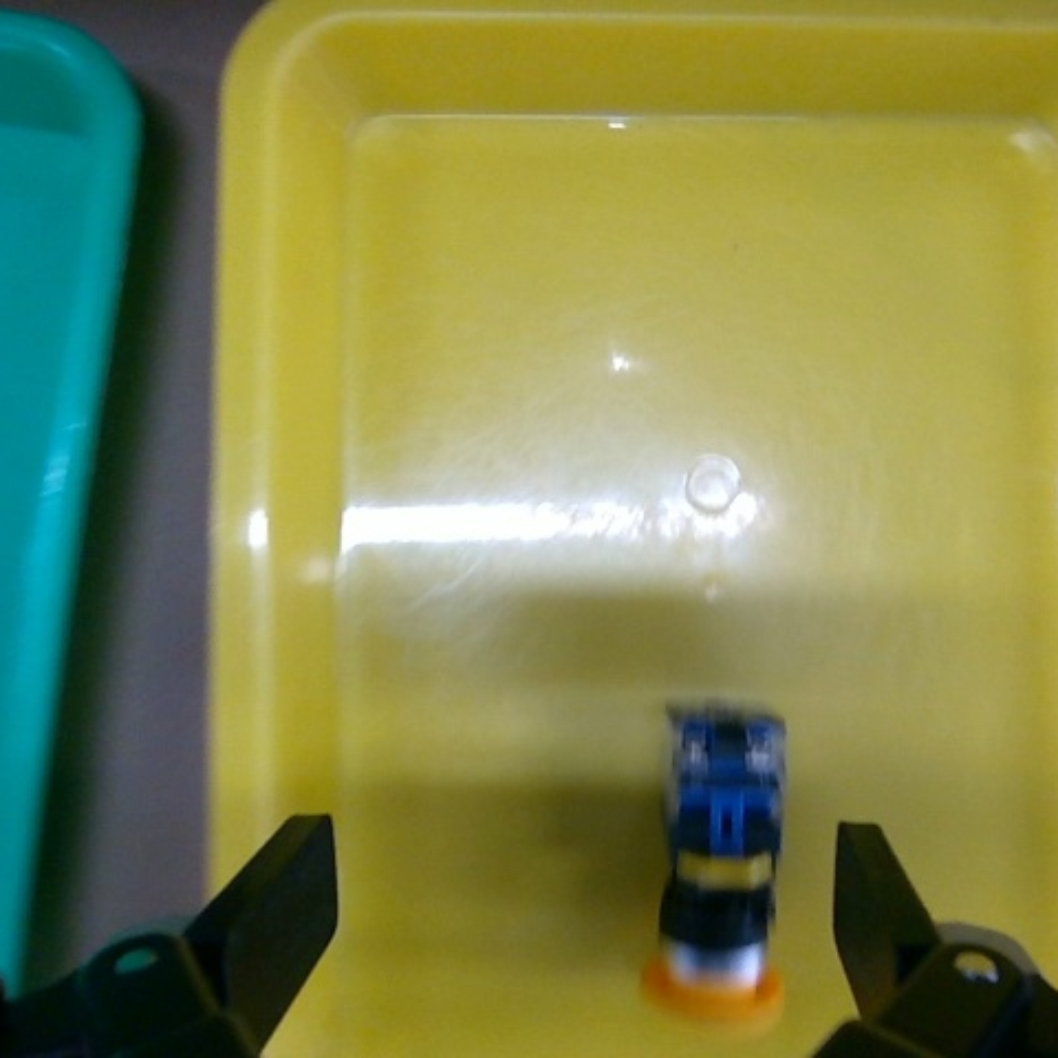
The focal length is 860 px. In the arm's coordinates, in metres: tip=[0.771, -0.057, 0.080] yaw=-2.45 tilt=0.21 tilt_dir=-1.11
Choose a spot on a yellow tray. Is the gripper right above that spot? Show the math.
Yellow tray: at (710, 331)
Spot straight below the gripper: (595, 765)
Offset right in the picture ≈ 0.035 m
Offset up in the picture ≈ 0.127 m
Picture right, in the arm's axes = (cos(yaw), sin(yaw)) = (cos(-2.45), sin(-2.45)) = (-0.770, -0.638)
Picture up, in the arm's axes = (-sin(yaw), cos(yaw)) = (0.638, -0.770)
Move = offset right × picture right + offset up × picture up = 0.035 × (-0.770, -0.638) + 0.127 × (0.638, -0.770) = (0.054, -0.120) m
New position = tip + move = (0.771, -0.057) + (0.054, -0.120) = (0.825, -0.177) m
Length of the move = √(0.054² + (-0.120)²) = 0.132 m
Lined up (within 0.02 m)? 0.132 ≥ 0.02, so no
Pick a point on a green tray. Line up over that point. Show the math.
Green tray: at (7, 441)
Spot straight below the gripper: (595, 765)
Offset right in the picture ≈ -0.169 m
Offset up in the picture ≈ 0.095 m
Picture right, in the arm's axes = (cos(yaw), sin(yaw)) = (cos(-2.45), sin(-2.45)) = (-0.770, -0.638)
Picture up, in the arm's axes = (-sin(yaw), cos(yaw)) = (0.638, -0.770)
Move = offset right × picture right + offset up × picture up = -0.169 × (-0.770, -0.638) + 0.095 × (0.638, -0.770) = (0.191, 0.035) m
New position = tip + move = (0.771, -0.057) + (0.191, 0.035) = (0.962, -0.022) m
Length of the move = √(0.191² + 0.035²) = 0.194 m
Lined up before the move (within 0.02 m)? 0.194 ≥ 0.02, so no
